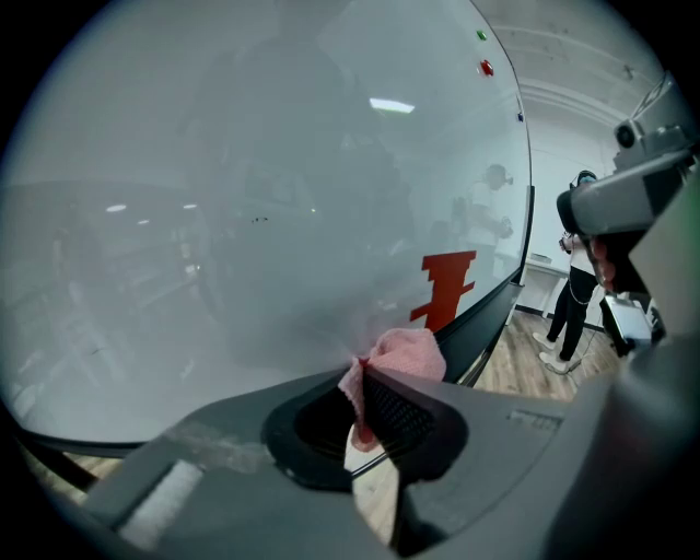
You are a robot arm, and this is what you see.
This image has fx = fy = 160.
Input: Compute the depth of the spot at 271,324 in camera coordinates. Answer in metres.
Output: Around 0.094 m
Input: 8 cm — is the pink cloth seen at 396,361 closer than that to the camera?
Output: No
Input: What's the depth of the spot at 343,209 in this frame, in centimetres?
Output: Around 8.1 cm
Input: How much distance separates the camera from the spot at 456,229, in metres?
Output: Around 0.140 m
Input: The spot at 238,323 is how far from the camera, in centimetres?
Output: Around 6.8 cm
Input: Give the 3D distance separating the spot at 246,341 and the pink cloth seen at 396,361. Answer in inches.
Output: Around 3.9 in
